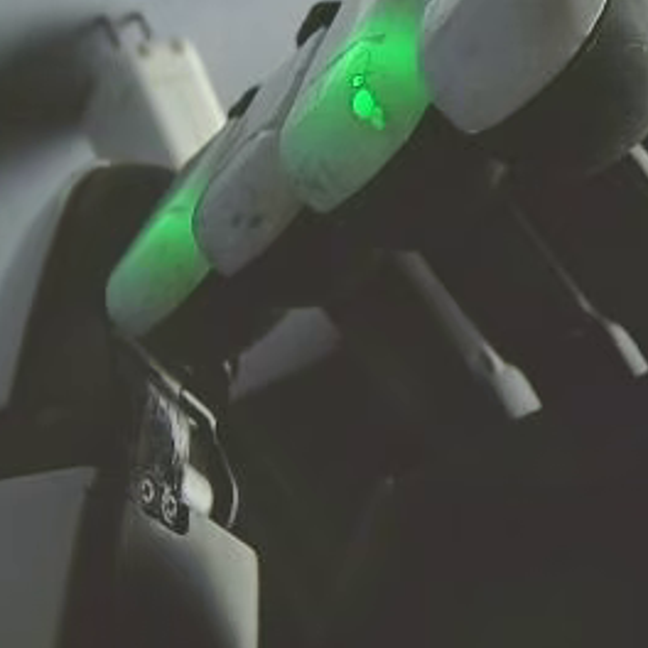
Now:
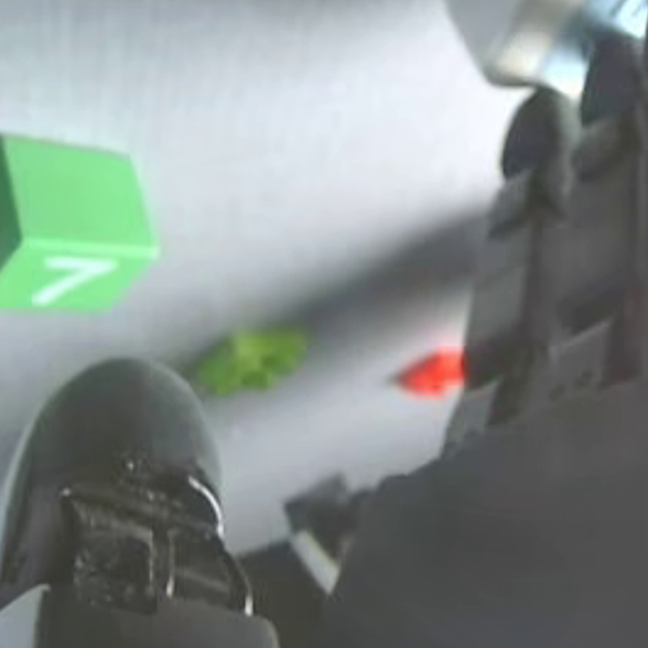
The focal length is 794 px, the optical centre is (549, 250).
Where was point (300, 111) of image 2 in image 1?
out of view
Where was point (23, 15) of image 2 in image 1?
out of view
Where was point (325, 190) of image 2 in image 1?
out of view
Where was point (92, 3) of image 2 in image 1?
out of view
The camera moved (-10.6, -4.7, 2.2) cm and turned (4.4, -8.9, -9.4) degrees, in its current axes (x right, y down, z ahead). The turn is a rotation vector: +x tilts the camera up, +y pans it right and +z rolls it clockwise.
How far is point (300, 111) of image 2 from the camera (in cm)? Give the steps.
In image 1: out of view, so can't triangulate
Estimated depth ≈ 20.5 cm
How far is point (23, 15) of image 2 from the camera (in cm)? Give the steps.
In image 1: out of view, so can't triangulate
Estimated depth ≈ 14.9 cm
